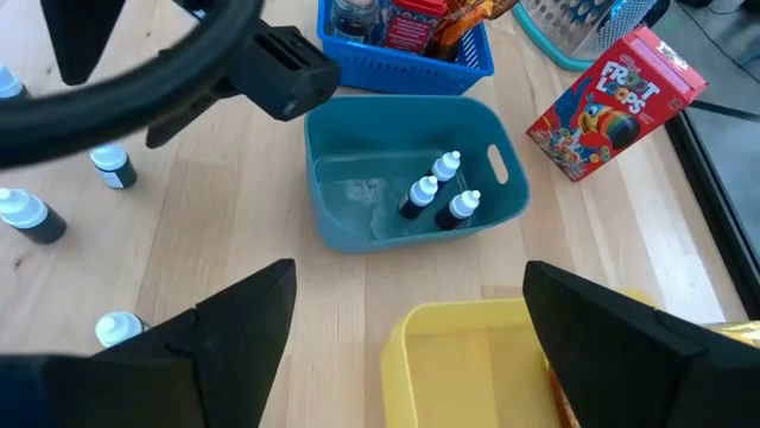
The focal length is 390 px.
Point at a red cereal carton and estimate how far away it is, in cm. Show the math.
Pixel: (618, 88)
Edges: (584, 73), (643, 136)
Apparent size = √((643 - 584)² + (136 - 73)²) = 86 px
Actual size ≈ 7.0 cm
Depth = focal length · actual size / apparent size = 390 · 7.0 / 86 = 31.7 cm
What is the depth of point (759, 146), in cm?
217.1
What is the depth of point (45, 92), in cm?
26.9
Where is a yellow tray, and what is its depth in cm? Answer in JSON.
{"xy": [476, 350], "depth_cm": 27.7}
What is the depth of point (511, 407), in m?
0.265
